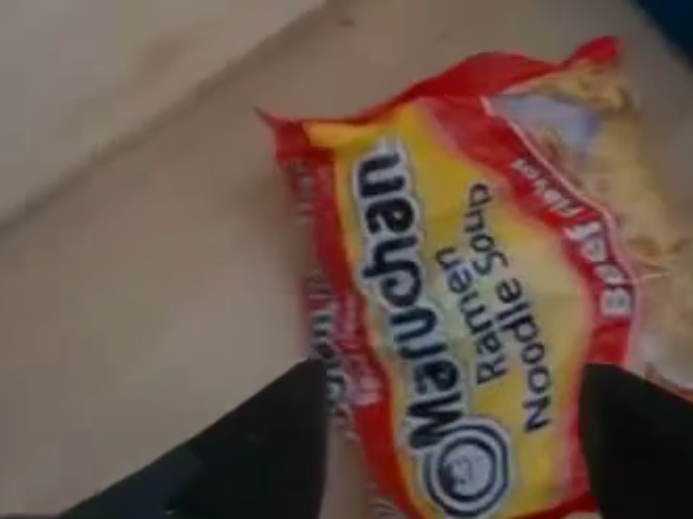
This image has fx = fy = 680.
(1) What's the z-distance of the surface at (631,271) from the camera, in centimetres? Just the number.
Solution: 17.7
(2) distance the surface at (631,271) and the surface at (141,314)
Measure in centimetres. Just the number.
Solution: 13.2
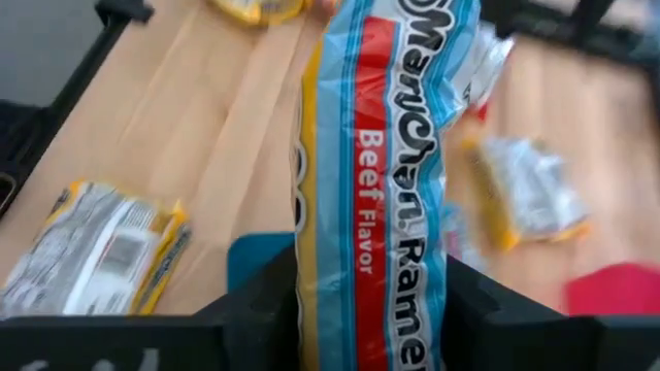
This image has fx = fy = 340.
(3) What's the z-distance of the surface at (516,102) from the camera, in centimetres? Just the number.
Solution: 45.0
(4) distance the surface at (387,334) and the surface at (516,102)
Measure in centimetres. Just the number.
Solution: 47.6
